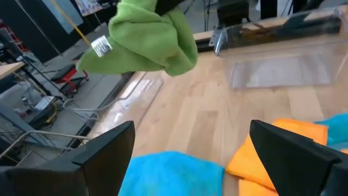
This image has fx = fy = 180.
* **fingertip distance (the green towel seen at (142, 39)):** 15.4 centimeters.
